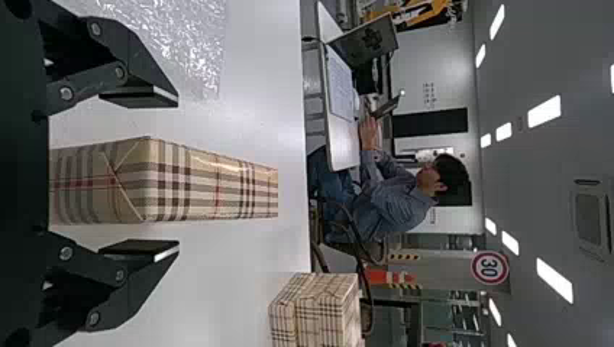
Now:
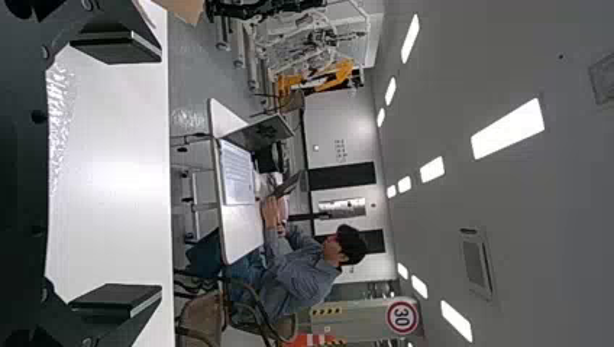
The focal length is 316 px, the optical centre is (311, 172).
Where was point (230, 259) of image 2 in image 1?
[335, 167]
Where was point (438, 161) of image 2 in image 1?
[553, 101]
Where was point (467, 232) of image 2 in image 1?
[585, 183]
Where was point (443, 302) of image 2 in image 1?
[539, 260]
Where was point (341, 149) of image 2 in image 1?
[429, 94]
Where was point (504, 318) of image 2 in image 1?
out of view
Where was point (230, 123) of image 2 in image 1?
[334, 32]
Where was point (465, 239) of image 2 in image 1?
[581, 191]
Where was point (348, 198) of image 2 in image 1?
[434, 147]
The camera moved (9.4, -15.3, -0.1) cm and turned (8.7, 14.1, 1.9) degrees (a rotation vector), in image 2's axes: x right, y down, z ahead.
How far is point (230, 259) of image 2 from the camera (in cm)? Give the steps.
Same point in image 1: (335, 167)
Lens distortion: small
Corrected for the turn = (335, 167) rotated by (-8.7, -14.1, -1.9) degrees = (257, 216)
Parallax in y = 216 - 259 = -43 px
Pixels from centre = 216 - 172 = 44 px
Depth = (focal length × move down - pixels from centre × move ahead) / parallax = (316 × (-15.3) - 44 × (-0.1)) / (-43) = (-4834.8 - (-4.4)) / (-43) = -4830.4 / (-43) = 112.3 cm
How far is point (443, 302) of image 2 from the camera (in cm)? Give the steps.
Same point in image 1: (539, 260)
Lens distortion: small
Corrected for the turn = (539, 260) rotated by (-8.7, -14.1, -1.9) degrees = (448, 293)
Parallax in y = 293 - 302 = -9 px, too small to triangulate
Depth ≈ 485.2 cm
